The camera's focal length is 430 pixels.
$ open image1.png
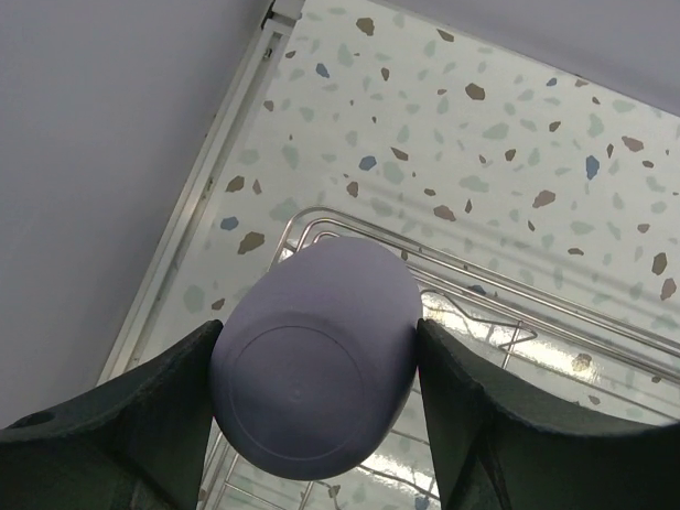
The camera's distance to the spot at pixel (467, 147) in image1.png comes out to 37.8 cm.
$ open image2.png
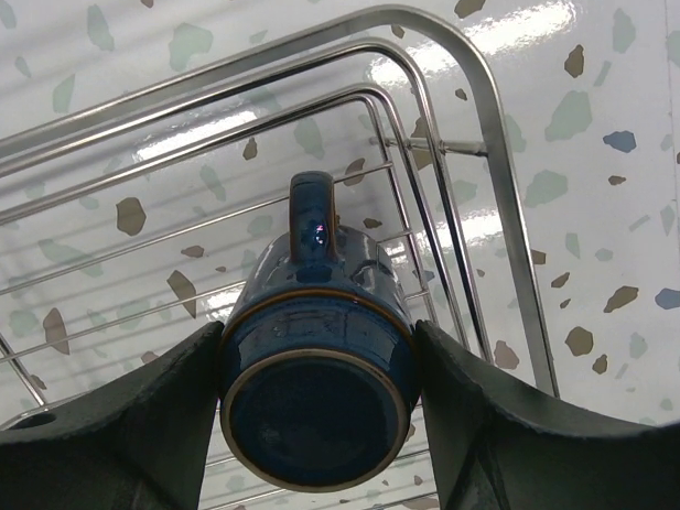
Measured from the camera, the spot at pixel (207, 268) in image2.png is 21.4 cm away.
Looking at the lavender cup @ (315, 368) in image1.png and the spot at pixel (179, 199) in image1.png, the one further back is the spot at pixel (179, 199) in image1.png.
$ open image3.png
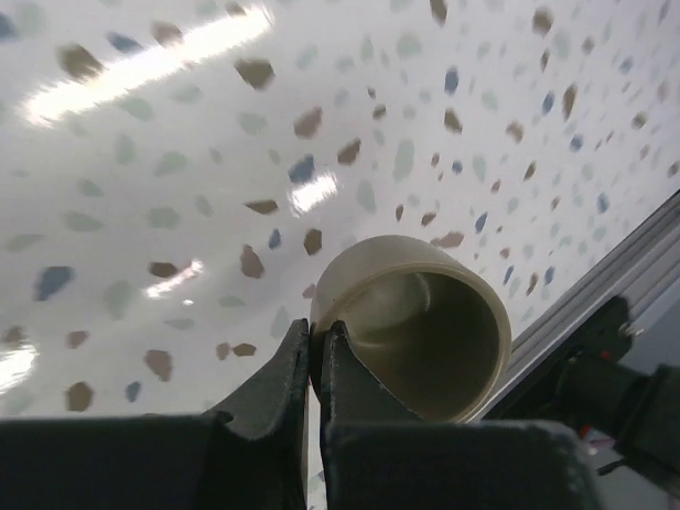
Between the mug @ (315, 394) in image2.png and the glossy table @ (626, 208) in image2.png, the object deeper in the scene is the glossy table.
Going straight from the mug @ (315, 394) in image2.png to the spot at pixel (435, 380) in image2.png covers 3.1 cm.
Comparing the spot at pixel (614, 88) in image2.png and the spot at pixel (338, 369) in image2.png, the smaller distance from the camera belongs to the spot at pixel (338, 369) in image2.png.
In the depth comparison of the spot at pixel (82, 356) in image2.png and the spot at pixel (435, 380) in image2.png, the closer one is the spot at pixel (435, 380) in image2.png.
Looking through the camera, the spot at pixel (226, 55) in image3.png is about 21.4 cm away.
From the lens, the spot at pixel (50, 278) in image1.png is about 28.3 cm away.
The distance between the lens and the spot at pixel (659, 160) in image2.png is 19.5 cm.
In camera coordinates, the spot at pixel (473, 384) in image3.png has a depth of 15.1 cm.
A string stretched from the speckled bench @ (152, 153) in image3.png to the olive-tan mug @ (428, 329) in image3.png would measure 15.3 cm.
